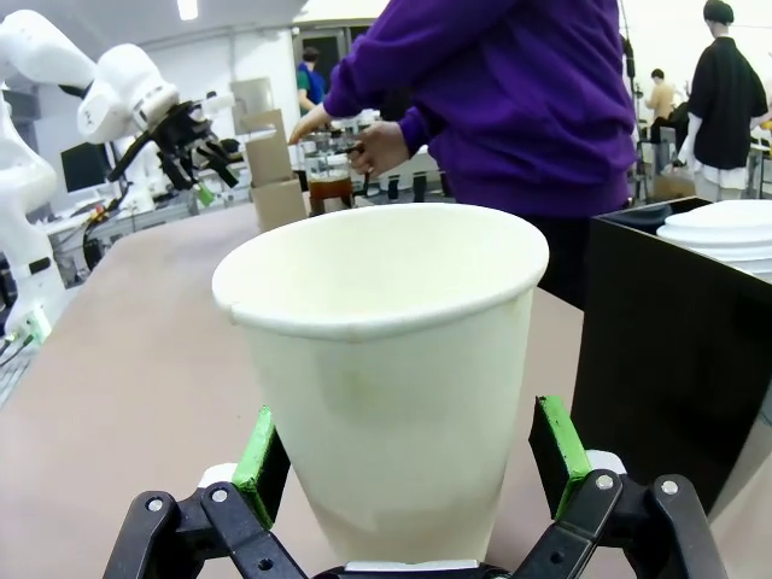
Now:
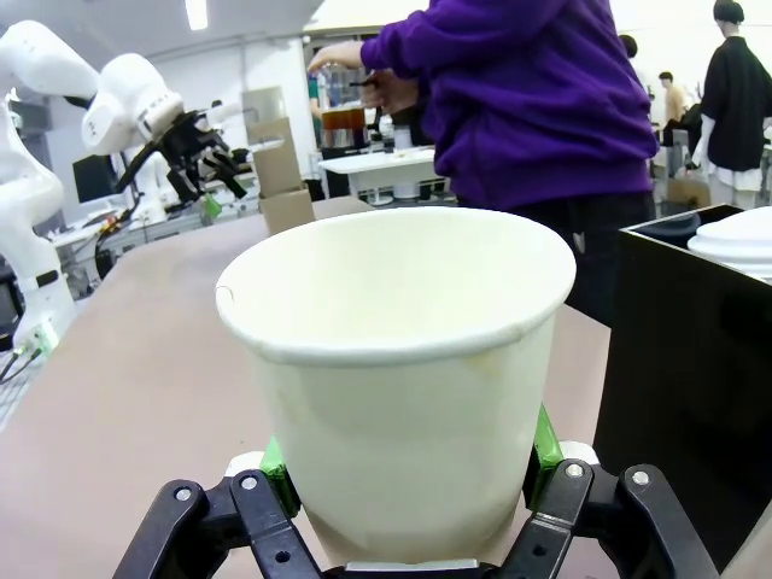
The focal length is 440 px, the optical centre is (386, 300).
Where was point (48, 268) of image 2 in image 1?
[41, 255]
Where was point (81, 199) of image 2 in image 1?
[69, 188]
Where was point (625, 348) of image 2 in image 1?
[599, 329]
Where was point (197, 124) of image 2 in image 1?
[192, 115]
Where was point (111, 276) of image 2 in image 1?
[103, 265]
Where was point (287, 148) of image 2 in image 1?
[279, 139]
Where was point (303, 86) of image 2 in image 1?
[291, 77]
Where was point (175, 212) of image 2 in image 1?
[163, 202]
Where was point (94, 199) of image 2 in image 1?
[82, 188]
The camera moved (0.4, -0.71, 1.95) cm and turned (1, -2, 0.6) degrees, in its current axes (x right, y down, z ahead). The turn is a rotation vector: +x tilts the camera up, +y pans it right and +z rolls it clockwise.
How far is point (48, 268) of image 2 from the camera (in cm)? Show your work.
Match in image 1: (41, 255)
Lens distortion: too large to triangulate
Estimated depth ≈ 73.2 cm
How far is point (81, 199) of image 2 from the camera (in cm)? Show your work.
Match in image 1: (69, 188)
Lens distortion: too large to triangulate
Estimated depth ≈ 279.9 cm
